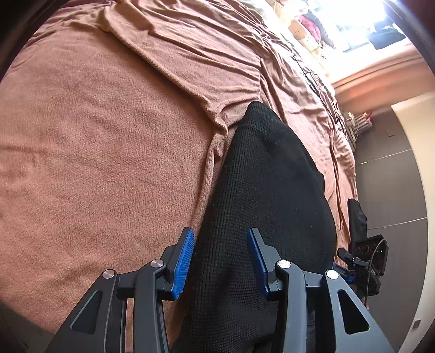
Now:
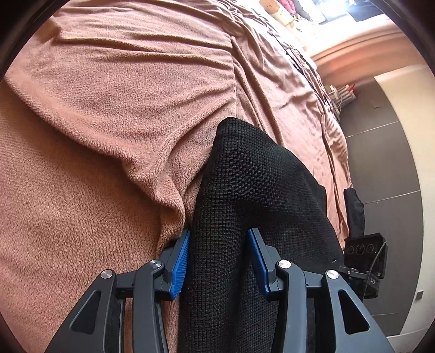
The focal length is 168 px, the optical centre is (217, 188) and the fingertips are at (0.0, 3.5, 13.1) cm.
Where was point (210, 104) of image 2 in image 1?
[243, 96]
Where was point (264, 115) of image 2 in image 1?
[278, 113]
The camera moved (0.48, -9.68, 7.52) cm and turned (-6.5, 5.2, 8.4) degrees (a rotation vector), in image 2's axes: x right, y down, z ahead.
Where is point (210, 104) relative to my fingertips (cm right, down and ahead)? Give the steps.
Same point in image 1: (243, 96)
Lens distortion: too large to triangulate
Depth by eye ≈ 14.4 cm
Right of the camera ≈ -0.7 cm
Down from the camera ≈ -7.9 cm
From the fingertips = (right, down, depth) − fingertips = (-0.7, -7.9, 14.4) − (0.0, 3.5, 13.1) = (-0.7, -11.4, 1.3) cm
Between the fingers? no
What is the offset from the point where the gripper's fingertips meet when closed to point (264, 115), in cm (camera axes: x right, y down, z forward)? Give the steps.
Same point in image 1: (278, 113)
Lens distortion: too large to triangulate
Depth by eye ≈ 21.2 cm
Right of the camera ≈ 6.5 cm
Down from the camera ≈ -10.1 cm
From the fingertips = (right, down, depth) − fingertips = (6.5, -10.1, 21.2) − (0.0, 3.5, 13.1) = (6.5, -13.6, 8.1) cm
Between the fingers? no
